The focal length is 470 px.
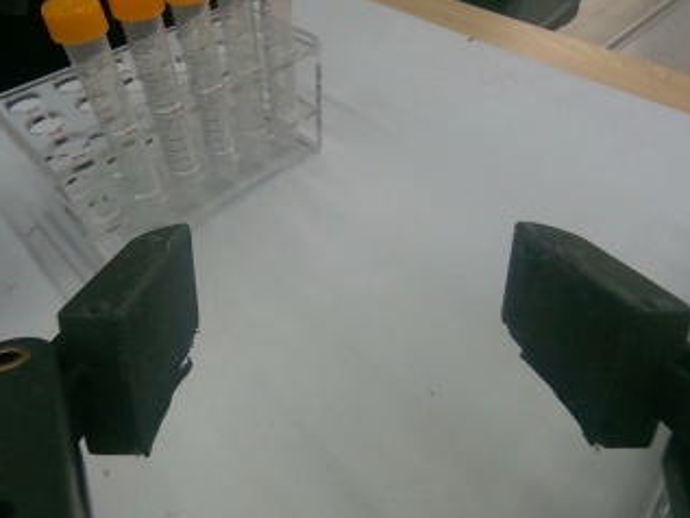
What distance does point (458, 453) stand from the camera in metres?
0.186

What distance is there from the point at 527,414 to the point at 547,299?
0.127 metres

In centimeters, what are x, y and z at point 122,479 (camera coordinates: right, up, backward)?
(-8.5, -8.5, -17.6)

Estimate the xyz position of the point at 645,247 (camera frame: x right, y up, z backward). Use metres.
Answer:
(0.157, 0.006, -0.256)

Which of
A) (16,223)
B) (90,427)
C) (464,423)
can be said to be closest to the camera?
(90,427)

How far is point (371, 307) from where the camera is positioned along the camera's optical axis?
22.9cm

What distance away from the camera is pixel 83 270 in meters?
0.240

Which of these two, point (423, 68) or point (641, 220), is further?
point (423, 68)

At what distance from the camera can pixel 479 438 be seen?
18.9cm

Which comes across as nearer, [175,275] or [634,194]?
[175,275]

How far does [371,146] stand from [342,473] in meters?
0.203

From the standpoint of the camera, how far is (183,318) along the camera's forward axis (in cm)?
9.5

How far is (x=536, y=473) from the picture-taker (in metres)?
0.182

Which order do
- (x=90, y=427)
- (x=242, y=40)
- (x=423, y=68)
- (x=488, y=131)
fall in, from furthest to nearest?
(x=423, y=68) > (x=488, y=131) > (x=242, y=40) > (x=90, y=427)

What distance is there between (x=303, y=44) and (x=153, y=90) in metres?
0.089

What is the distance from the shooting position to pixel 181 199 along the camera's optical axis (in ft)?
0.829

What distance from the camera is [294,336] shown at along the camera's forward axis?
218mm

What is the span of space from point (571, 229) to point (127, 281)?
0.246m

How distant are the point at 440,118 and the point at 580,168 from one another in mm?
94

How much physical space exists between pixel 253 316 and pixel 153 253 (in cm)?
14.1

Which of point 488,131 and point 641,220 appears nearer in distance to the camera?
point 641,220

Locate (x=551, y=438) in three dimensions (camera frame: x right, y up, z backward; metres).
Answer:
(0.081, -0.071, -0.190)

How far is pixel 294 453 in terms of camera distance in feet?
0.602
